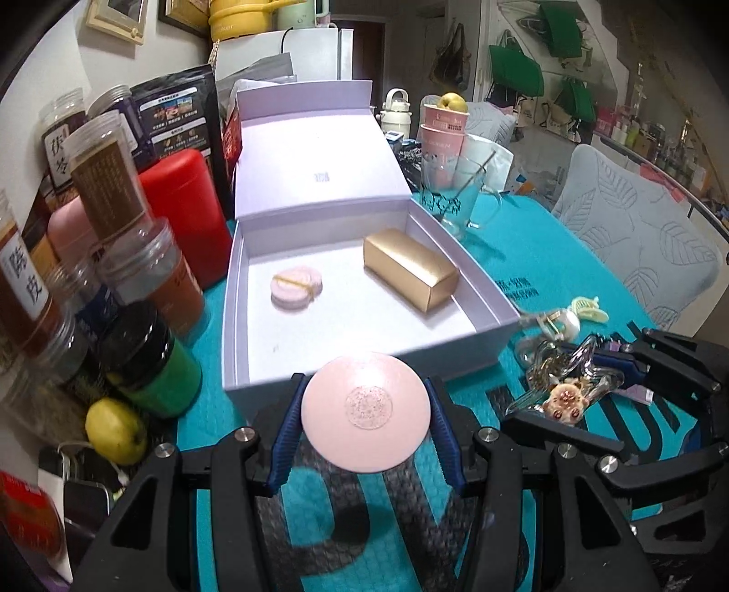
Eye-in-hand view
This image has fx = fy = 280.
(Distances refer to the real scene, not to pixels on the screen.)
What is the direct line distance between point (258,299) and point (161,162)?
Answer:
Looks like 19.0 centimeters.
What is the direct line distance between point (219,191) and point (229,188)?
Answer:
Looks like 1.7 centimeters.
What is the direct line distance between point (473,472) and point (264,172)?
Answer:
Looks like 36.9 centimeters.
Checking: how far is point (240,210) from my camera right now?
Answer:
The camera is 29.2 centimeters from point (240,210).
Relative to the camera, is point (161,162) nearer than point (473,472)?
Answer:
No.
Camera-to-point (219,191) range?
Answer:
I'd estimate 35.0 centimeters.
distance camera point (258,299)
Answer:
It's 27.6 centimeters away.
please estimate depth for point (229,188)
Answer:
About 35.7 centimeters.
